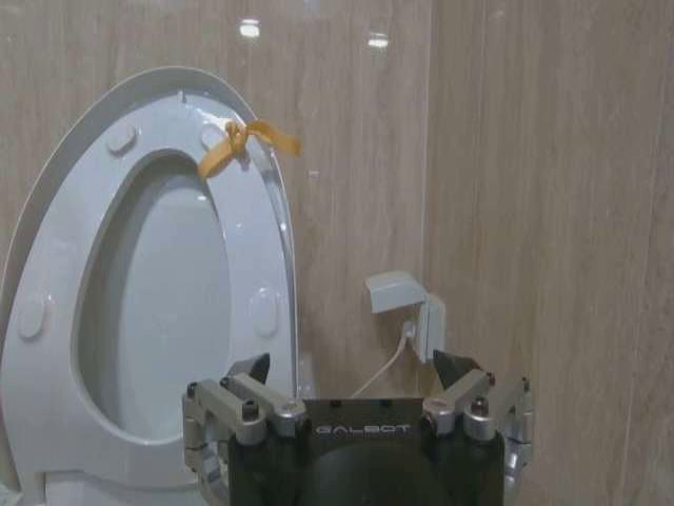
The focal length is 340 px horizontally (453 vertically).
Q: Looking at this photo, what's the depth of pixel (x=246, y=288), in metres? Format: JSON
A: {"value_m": 0.435}
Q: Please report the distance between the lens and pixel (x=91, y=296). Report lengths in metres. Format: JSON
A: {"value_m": 0.440}
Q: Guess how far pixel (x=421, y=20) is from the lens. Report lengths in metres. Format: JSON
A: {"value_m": 0.770}
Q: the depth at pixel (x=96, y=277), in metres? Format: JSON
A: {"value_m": 0.443}
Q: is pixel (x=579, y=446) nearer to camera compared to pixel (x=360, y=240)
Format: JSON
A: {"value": true}
